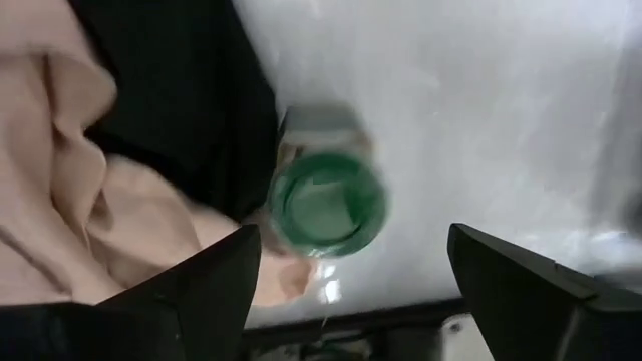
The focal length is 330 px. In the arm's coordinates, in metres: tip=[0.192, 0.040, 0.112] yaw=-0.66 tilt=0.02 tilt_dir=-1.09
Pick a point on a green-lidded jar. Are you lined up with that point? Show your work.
Green-lidded jar: at (330, 204)
Going straight down, the gripper lands at: (351, 209)
Offset right in the image ≈ -0.008 m
Offset up in the image ≈ 0.002 m
Image right, in the arm's axes = (cos(yaw), sin(yaw)) = (cos(-0.66), sin(-0.66)) = (0.790, -0.613)
Image up, in the arm's axes = (-sin(yaw), cos(yaw)) = (0.613, 0.790)
Move = offset right · image right + offset up · image up = -0.008 · (0.790, -0.613) + 0.002 · (0.613, 0.790) = (-0.005, 0.006) m
New position = tip + move = (0.192, 0.040) + (-0.005, 0.006) = (0.187, 0.046) m
Length of the move = √((-0.005)² + 0.006²) = 0.008 m
Lined up (within 0.02 m)? 0.008 < 0.02, so yes
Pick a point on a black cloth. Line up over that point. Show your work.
Black cloth: at (192, 91)
Going straight down, the gripper lands at: (351, 209)
Offset right in the image ≈ -0.076 m
Offset up in the image ≈ 0.040 m
Image right, in the arm's axes = (cos(yaw), sin(yaw)) = (cos(-0.66), sin(-0.66)) = (0.790, -0.613)
Image up, in the arm's axes = (-sin(yaw), cos(yaw)) = (0.613, 0.790)
Move = offset right · image right + offset up · image up = -0.076 · (0.790, -0.613) + 0.040 · (0.613, 0.790) = (-0.036, 0.078) m
New position = tip + move = (0.192, 0.040) + (-0.036, 0.078) = (0.156, 0.118) m
Length of the move = √((-0.036)² + 0.078²) = 0.086 m
Lined up before the move (within 0.02 m)? 0.086 ≥ 0.02, so no
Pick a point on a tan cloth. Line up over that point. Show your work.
Tan cloth: at (60, 191)
Going straight down, the gripper lands at: (351, 209)
Offset right in the image ≈ -0.149 m
Offset up in the image ≈ -0.009 m (as if seen from straight overhead; perspective puts the point's pixel above the landing spot)
Image right, in the arm's axes = (cos(yaw), sin(yaw)) = (cos(-0.66), sin(-0.66)) = (0.790, -0.613)
Image up, in the arm's axes = (-sin(yaw), cos(yaw)) = (0.613, 0.790)
Move = offset right · image right + offset up · image up = -0.149 · (0.790, -0.613) + (-0.009) · (0.613, 0.790) = (-0.123, 0.084) m
New position = tip + move = (0.192, 0.040) + (-0.123, 0.084) = (0.069, 0.124) m
Length of the move = √((-0.123)² + 0.084²) = 0.149 m
Lined up before the move (within 0.02 m)? 0.149 ≥ 0.02, so no
